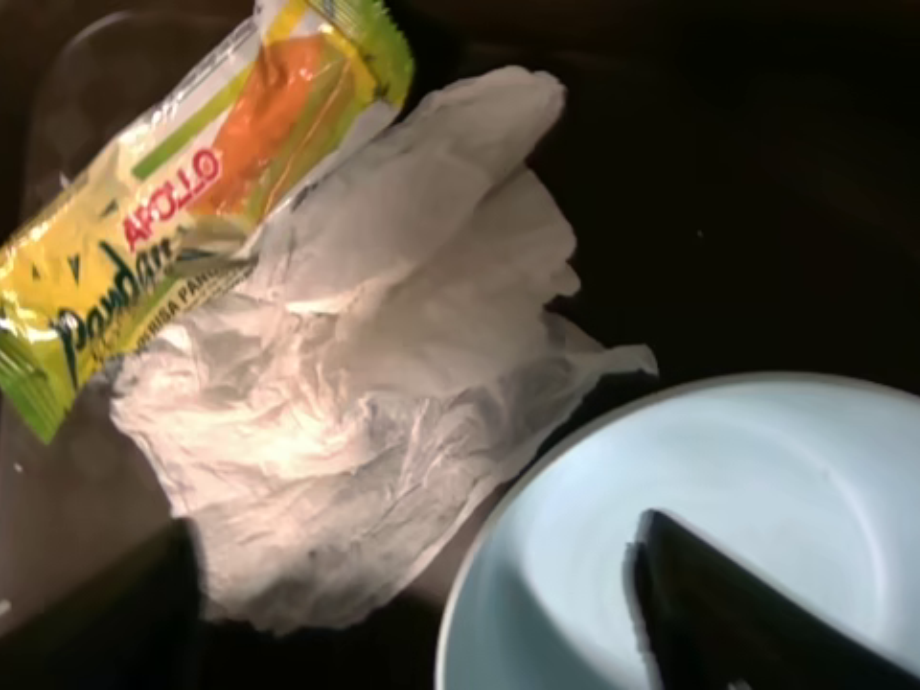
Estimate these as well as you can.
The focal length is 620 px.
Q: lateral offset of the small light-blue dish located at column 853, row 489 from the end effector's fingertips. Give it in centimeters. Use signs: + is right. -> 10.5
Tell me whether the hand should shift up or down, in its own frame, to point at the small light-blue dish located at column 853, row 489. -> down
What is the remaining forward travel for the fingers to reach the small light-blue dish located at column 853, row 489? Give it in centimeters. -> 4.7
